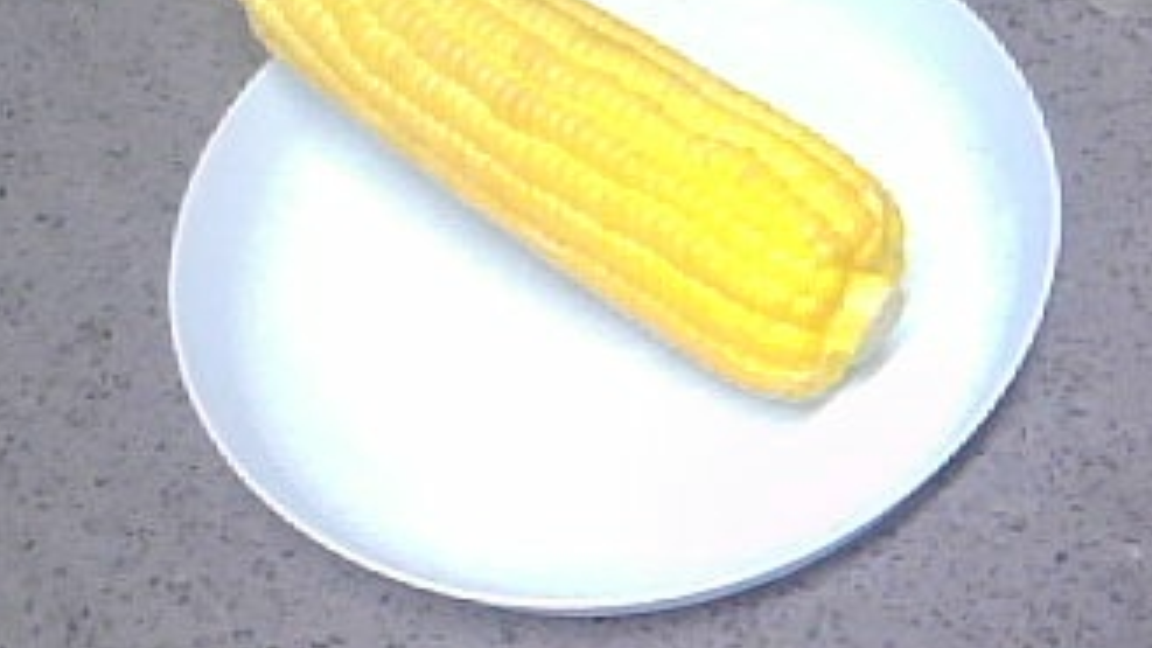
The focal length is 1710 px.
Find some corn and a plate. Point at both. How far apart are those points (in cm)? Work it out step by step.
Corn: pixel (660, 183), depth ≈ 32.0 cm
Plate: pixel (411, 387), depth ≈ 35.6 cm
Gap in the image plane ≈ 6.5 cm
Depth gap = 35.6 − 32.0 = 3.6 cm
Distance = √(gap in the image plane² + depth gap²) = √(6.5² + 3.6²) = 7.4 cm
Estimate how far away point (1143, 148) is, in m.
0.380
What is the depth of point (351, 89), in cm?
34.9
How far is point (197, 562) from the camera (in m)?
0.344
